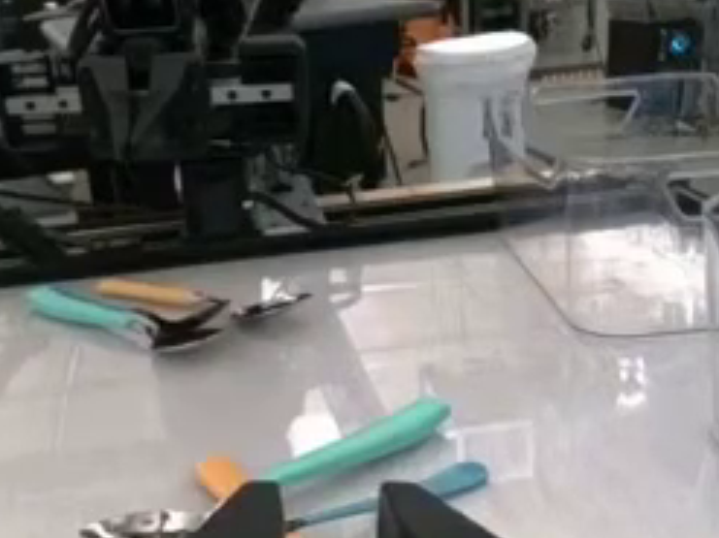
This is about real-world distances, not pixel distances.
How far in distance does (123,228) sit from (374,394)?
315 millimetres

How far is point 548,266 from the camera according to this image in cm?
65.5

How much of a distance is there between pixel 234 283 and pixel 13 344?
0.161 metres

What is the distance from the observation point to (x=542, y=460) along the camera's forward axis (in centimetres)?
42.5

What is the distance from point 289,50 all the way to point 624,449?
0.296m

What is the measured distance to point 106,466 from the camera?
16.73 inches

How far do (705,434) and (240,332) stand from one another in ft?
0.865

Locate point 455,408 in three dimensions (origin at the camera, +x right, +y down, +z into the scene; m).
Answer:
(0.046, 0.070, 0.471)

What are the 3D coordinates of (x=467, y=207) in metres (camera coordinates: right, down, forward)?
(0.081, -0.046, 0.757)

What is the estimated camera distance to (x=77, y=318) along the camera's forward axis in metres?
0.594

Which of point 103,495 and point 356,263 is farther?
point 356,263

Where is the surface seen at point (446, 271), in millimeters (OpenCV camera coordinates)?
(57, 3, 654)

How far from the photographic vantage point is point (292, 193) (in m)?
0.752

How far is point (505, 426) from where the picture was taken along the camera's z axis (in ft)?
1.490

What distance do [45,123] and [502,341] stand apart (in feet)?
1.010

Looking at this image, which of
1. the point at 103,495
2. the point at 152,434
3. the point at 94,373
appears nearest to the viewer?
the point at 103,495

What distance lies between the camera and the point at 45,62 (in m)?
0.566

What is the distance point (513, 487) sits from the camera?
0.406 metres

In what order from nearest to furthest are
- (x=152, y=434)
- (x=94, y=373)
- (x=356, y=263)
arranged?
(x=152, y=434) < (x=94, y=373) < (x=356, y=263)

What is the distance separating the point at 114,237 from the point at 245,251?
10.6cm

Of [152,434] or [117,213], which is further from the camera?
[117,213]

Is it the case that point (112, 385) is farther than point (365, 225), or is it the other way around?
point (365, 225)

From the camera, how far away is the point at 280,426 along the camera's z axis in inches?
18.05
